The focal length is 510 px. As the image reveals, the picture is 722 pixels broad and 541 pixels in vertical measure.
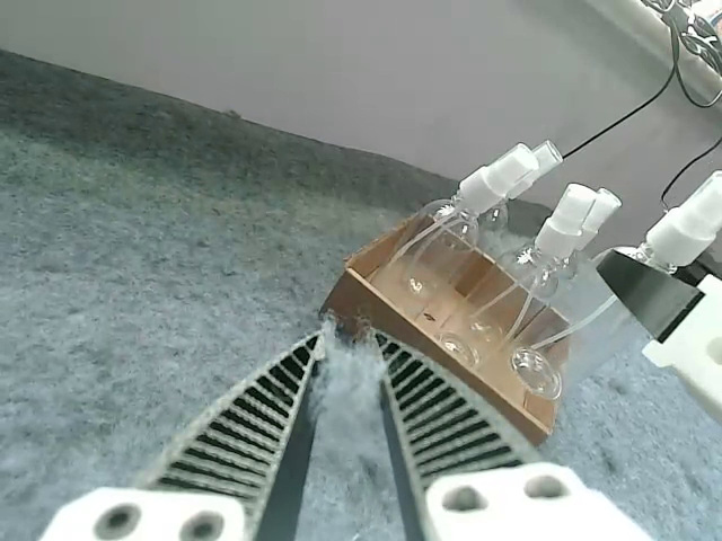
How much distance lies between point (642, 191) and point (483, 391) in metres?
0.677

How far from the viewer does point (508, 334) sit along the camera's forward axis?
1.380ft

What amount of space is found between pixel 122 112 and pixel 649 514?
1.561ft

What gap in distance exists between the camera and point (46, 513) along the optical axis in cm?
17.7

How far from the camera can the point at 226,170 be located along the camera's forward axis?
0.403 meters

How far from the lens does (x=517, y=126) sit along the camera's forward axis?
2.020 feet

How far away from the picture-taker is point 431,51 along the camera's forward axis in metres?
0.499

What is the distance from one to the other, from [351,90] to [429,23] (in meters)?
0.094

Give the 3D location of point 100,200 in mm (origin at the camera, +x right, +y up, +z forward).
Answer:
(-156, 41, 307)

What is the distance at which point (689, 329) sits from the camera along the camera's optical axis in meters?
0.191

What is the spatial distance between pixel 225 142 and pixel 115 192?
13.6 cm

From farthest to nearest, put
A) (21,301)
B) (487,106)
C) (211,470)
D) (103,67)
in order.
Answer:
(487,106) → (103,67) → (21,301) → (211,470)

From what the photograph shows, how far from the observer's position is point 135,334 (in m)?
0.249

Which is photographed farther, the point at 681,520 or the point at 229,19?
the point at 229,19

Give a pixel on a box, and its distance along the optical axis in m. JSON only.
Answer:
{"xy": [474, 378], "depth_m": 0.293}

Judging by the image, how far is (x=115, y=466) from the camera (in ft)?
0.656

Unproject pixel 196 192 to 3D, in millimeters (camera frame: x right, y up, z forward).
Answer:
(-116, 54, 361)

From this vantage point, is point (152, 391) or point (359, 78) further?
point (359, 78)
